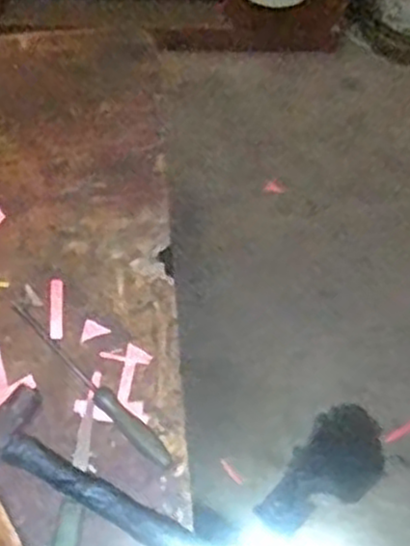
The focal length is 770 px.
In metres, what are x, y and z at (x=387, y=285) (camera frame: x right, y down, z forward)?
(0.364, 0.028, 1.611)

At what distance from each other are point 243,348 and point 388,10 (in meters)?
0.774

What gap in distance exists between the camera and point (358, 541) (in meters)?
1.366

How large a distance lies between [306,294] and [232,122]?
1.351 feet

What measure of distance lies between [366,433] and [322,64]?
807 mm

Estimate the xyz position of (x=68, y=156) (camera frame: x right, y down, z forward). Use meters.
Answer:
(-0.164, -0.139, 0.927)

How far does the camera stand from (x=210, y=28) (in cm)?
168.1

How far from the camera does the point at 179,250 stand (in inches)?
60.48

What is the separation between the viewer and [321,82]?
5.715 feet

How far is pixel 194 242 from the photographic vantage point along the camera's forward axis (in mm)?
1551

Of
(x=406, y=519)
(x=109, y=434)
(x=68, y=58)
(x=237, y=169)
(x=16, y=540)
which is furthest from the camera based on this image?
(x=237, y=169)

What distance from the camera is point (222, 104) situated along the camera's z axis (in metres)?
1.687

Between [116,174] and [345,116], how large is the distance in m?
0.937

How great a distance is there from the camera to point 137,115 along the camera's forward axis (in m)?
0.949

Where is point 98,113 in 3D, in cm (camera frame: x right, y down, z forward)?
(-13.2, -19.5, 95.5)

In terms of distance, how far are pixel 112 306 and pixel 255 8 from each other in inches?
40.19

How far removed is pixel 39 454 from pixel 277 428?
76.4cm

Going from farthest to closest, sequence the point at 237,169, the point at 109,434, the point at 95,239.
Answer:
the point at 237,169, the point at 95,239, the point at 109,434

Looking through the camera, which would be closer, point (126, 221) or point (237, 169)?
point (126, 221)

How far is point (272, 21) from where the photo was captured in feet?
5.540

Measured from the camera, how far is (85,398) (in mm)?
801

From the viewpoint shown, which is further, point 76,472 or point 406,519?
point 406,519

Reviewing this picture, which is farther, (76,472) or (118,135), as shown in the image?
(118,135)
